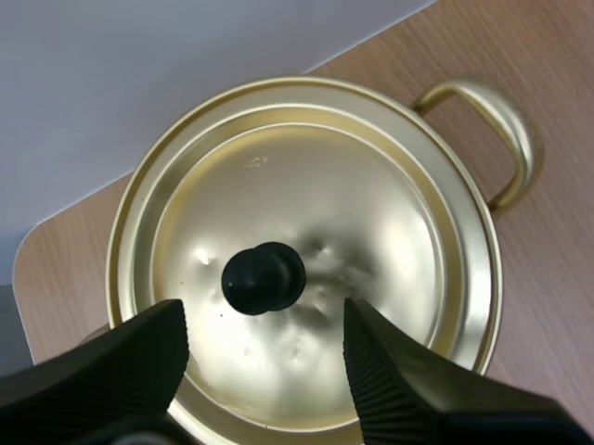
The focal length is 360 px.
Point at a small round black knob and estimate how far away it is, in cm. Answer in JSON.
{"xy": [264, 278], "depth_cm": 12.9}
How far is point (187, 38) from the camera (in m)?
0.161
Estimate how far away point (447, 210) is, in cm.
13.7
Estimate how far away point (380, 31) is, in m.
0.218
